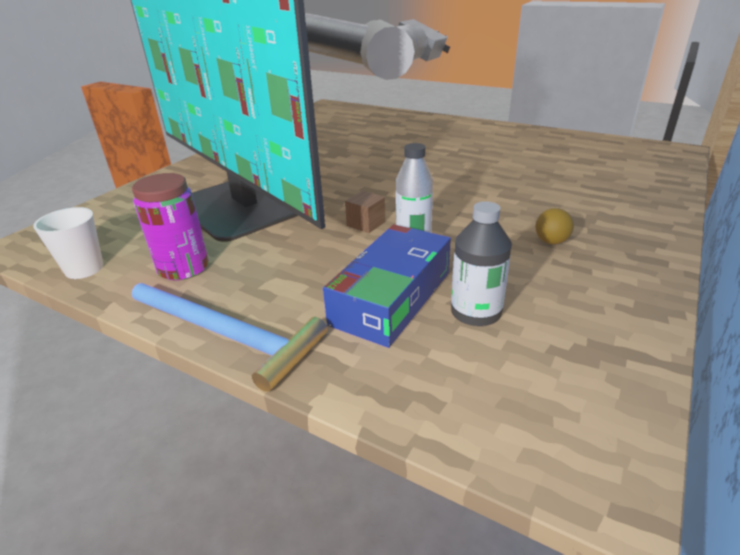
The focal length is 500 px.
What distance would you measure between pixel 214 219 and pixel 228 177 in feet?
0.31

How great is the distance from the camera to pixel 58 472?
1.44 metres

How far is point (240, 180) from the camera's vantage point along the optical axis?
0.89 m

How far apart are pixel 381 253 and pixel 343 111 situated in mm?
905

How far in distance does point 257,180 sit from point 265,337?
12.61 inches

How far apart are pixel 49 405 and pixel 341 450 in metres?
0.99

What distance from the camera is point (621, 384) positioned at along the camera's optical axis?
54.5cm

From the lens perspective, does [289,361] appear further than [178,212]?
No

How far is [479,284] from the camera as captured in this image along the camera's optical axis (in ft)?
1.97

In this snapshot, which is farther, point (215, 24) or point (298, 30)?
point (215, 24)

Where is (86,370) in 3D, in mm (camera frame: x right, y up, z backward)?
(-1007, -330, -1783)

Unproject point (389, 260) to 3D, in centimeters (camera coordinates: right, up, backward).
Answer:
(2.6, 2.2, -65.6)

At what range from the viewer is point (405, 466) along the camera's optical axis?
1.578 feet

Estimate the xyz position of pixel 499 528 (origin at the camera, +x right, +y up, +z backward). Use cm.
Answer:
(32.5, -62.8, -125.6)

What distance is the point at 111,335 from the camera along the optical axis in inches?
26.83

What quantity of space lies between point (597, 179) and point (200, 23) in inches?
30.17

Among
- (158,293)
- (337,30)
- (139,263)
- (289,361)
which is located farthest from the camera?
(337,30)

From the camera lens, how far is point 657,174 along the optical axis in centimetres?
100.4

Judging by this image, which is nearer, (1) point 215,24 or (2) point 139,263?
(1) point 215,24

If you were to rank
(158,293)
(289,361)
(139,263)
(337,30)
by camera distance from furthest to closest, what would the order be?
1. (337,30)
2. (139,263)
3. (158,293)
4. (289,361)

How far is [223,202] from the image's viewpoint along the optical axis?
3.100ft

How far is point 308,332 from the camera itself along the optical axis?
598 millimetres

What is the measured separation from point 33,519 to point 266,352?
118.8 cm
